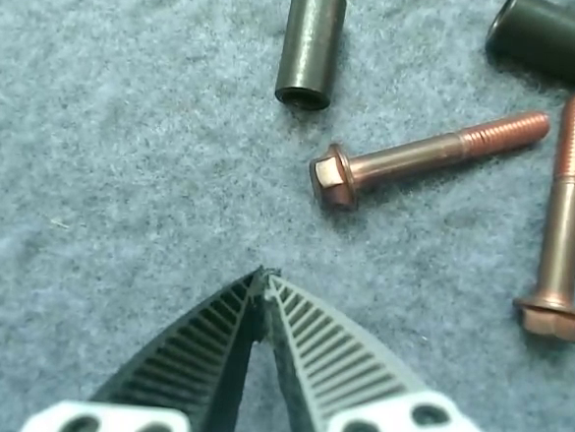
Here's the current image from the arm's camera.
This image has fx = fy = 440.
the bolt at 429,156 depth:
13.2 centimeters
depth reading for the sleeve at 311,47:
13.2 centimeters
camera depth of the spot at pixel 42,127:
14.9 centimeters
